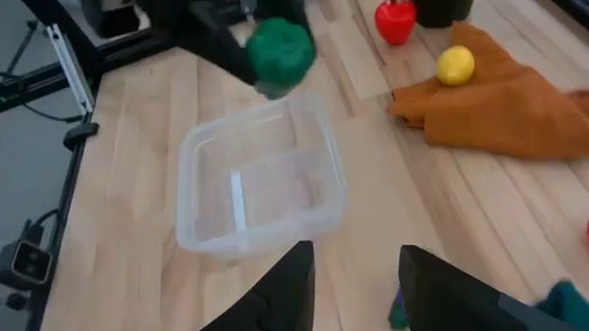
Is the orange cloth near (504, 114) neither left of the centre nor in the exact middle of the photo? yes
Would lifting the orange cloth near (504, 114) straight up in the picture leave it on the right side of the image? yes
